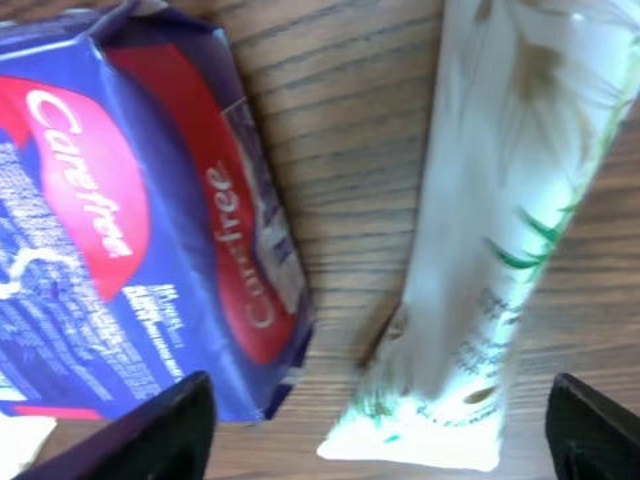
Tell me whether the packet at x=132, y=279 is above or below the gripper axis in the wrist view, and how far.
up 1.3 cm
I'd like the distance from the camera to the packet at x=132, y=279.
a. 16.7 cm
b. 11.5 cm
b
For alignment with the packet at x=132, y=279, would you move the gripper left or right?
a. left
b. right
a
